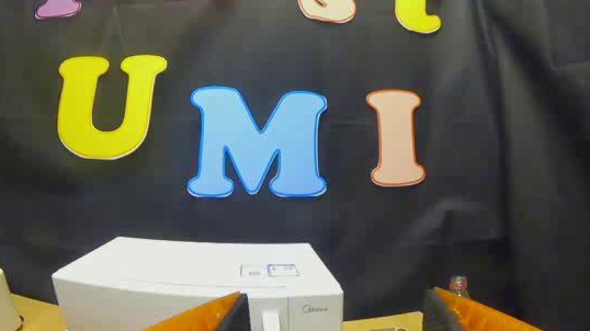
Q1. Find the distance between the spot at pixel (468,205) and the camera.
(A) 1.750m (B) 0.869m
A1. B

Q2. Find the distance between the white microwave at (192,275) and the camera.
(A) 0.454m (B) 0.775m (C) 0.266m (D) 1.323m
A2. A

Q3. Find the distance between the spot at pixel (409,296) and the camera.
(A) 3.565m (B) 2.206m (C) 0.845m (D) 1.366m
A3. C

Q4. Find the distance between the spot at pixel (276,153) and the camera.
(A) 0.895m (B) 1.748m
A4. A

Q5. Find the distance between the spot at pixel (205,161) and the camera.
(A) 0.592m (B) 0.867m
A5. B

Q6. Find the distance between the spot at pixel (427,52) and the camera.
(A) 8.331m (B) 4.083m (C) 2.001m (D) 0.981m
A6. D

